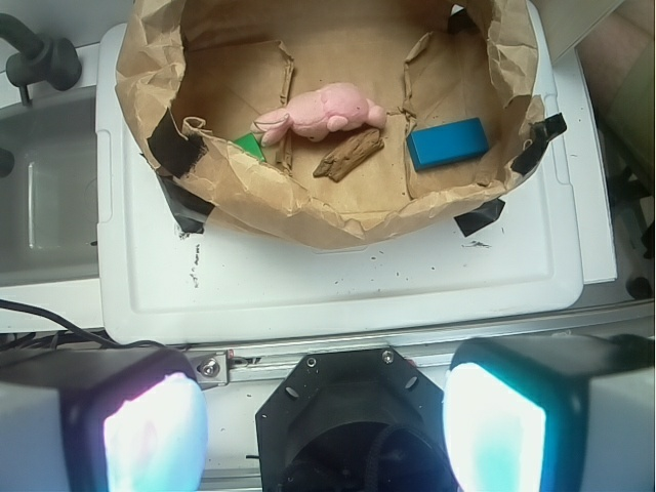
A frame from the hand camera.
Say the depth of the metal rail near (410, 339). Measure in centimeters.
about 27.0 cm
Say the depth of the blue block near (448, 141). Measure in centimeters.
about 27.0 cm
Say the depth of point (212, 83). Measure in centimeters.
about 28.9 cm
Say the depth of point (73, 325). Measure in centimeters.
about 29.9 cm
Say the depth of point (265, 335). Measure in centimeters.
about 27.9 cm
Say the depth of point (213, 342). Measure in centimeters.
about 28.2 cm
